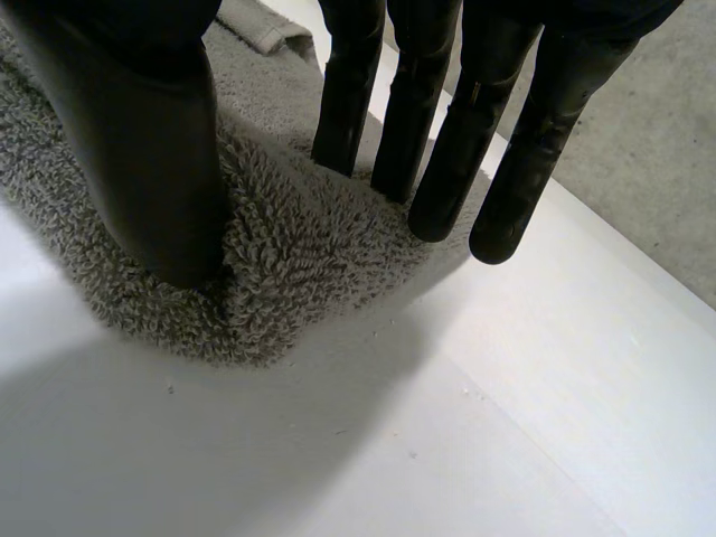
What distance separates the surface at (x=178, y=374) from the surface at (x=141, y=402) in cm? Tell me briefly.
roughly 1.1 cm
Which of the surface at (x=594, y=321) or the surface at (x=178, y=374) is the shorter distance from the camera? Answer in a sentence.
The surface at (x=178, y=374) is nearer.
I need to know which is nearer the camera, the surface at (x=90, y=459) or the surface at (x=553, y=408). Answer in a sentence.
The closer one is the surface at (x=90, y=459).
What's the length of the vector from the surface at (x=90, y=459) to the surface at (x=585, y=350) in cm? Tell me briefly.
Close to 24.9 cm.
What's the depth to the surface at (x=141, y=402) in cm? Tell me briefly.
Estimated at 10.1 cm.
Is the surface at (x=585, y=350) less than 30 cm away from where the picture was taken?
yes
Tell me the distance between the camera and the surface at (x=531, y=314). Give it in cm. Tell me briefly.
About 24.8 cm from the camera.
